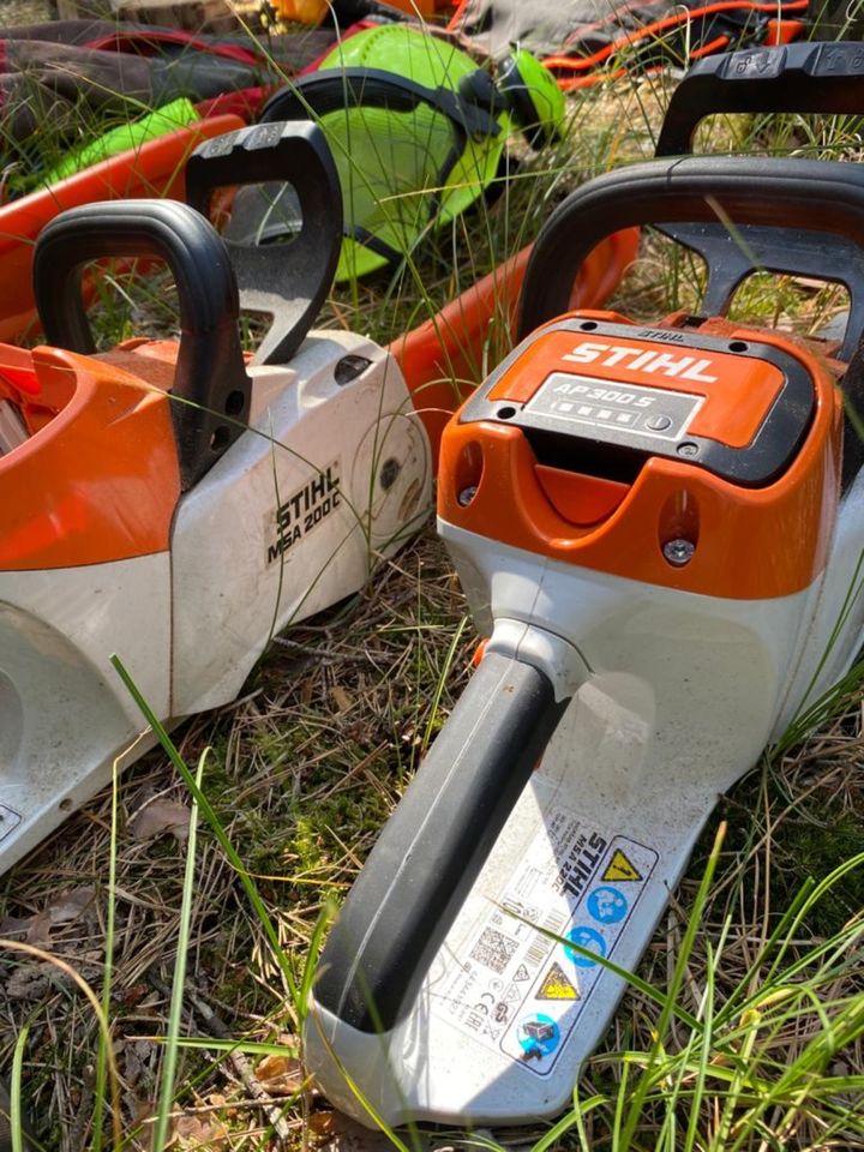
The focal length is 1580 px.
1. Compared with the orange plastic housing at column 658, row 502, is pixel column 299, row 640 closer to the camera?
no
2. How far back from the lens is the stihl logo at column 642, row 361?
577 mm
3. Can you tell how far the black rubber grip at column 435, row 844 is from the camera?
532 mm
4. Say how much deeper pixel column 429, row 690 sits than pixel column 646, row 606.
181 mm
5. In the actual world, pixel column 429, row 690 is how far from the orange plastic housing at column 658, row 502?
229 mm
